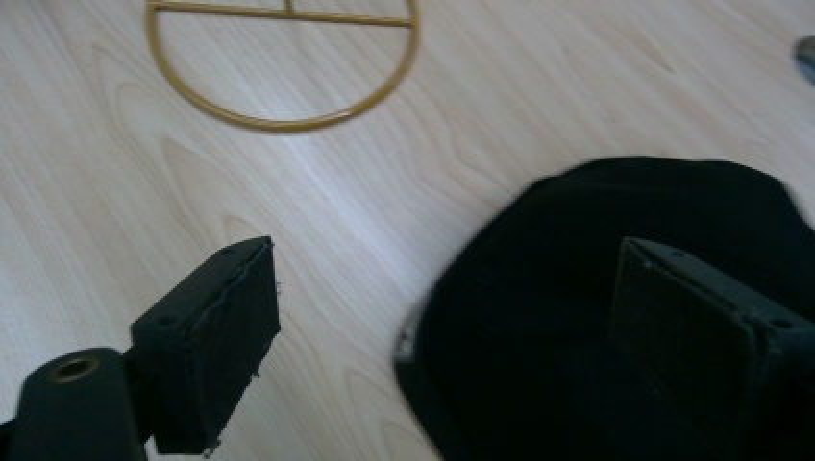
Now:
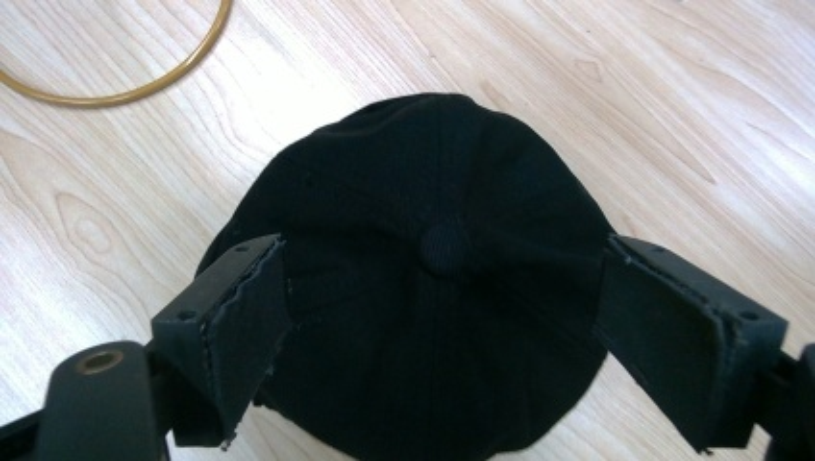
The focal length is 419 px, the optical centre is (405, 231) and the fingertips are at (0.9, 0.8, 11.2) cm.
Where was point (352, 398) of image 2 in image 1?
out of view
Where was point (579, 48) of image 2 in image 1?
[748, 129]
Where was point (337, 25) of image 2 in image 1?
[520, 80]
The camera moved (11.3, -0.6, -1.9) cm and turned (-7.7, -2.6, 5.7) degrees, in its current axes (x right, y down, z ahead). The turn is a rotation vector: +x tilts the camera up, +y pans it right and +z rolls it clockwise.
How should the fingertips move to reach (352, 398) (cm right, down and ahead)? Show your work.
In image 1: out of view, so can't triangulate
Depth ≈ 16.0 cm
Right of the camera = (x - centre x) × depth / focal length = (352 - 405) × 16.0 / 419 = -2.0 cm
Down from the camera = (y - centre y) × depth / focal length = (398 - 231) × 16.0 / 419 = 6.4 cm
From the fingertips = (right, down, depth) - fingertips = (-2.0, 6.4, 16.0) - (0.9, 0.8, 11.2) = (-2.9, 5.6, 4.8) cm
Would the fingertips close on that exact spot? no
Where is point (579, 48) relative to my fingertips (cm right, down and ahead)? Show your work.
In image 1: (748, 129)
Lens distortion: small
Without the rotation = (748, 129) rotated by (7.7, 2.6, -5.7) degrees = (784, 23)
Disparity in x = 784 - 579 = 205 px
Pixels from centre = 784 - 405 = 379 px
Depth = (focal length × move right - pixels from centre × move ahead) / disparity = (419 × 11.3 - 379 × (-1.9)) / 205 = (4734.7 - (-720.1)) / 205 = 5454.8 / 205 = 26.6 cm
Right of the camera = (x - centre x) × depth / focal length = (579 - 405) × 26.6 / 419 = 11.0 cm
Down from the camera = (y - centre y) × depth / focal length = (48 - 231) × 26.6 / 419 = -11.6 cm
From the fingertips = (right, down, depth) - fingertips = (11.0, -11.6, 26.6) - (0.9, 0.8, 11.2) = (10.1, -12.4, 15.4) cm
Would the fingertips close on that exact spot? no
